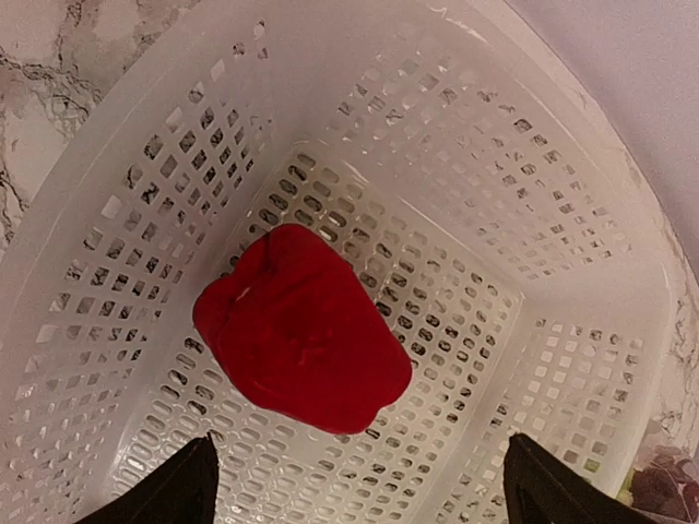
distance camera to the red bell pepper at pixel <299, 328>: 12.7cm
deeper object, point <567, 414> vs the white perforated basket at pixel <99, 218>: Point <567, 414>
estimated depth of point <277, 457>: 18.3cm
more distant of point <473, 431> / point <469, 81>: Point <473, 431>
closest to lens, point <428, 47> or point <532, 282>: Point <428, 47>
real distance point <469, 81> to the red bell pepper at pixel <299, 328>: 11.6cm
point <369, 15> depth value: 11.7cm
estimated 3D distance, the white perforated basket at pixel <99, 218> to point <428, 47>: 12.8cm
